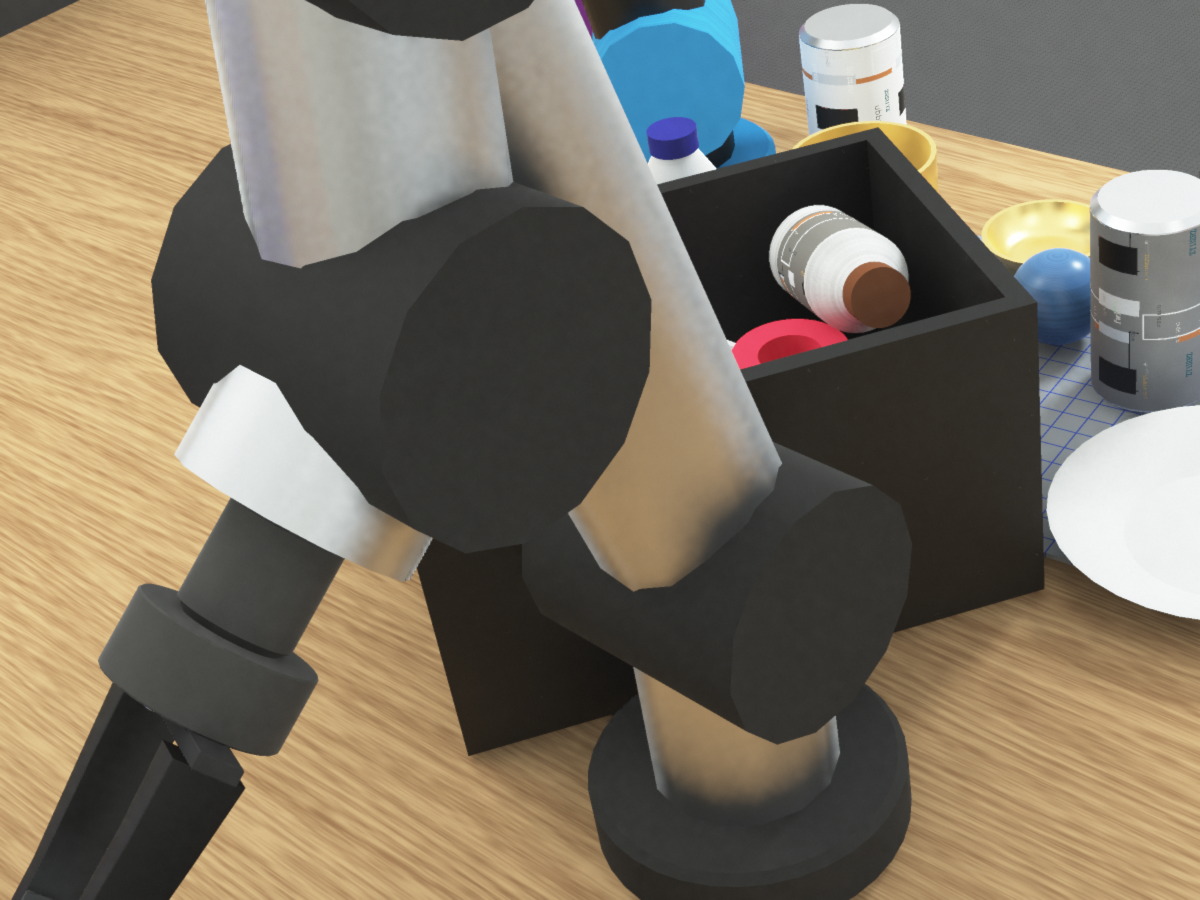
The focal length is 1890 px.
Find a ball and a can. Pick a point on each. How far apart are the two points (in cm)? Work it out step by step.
Ball: pixel (1059, 293), depth ≈ 108.7 cm
Can: pixel (1146, 291), depth ≈ 100.6 cm
Gap in the image plane ≈ 2.7 cm
Depth gap = 108.7 - 100.6 = 8.1 cm
Distance = sqrt(gap in the image plane^2 + depth gap^2) = sqrt(2.7^2 + 8.1^2) = 8.5 cm
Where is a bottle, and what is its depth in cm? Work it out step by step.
Pixel: (840, 269)
Edge pixels: (811, 310), (871, 230)
Size in the image = sqrt((871 - 811)^2 + (310 - 230)^2) = 100 px
Real size ≈ 4.9 cm
Depth = focal length * real size / size in the image = 1890 * 4.9 / 100 = 92.6 cm
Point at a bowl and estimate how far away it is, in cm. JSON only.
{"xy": [1037, 230], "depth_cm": 122.2}
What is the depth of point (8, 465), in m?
1.203
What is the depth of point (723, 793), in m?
0.803
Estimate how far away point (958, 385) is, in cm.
87.0
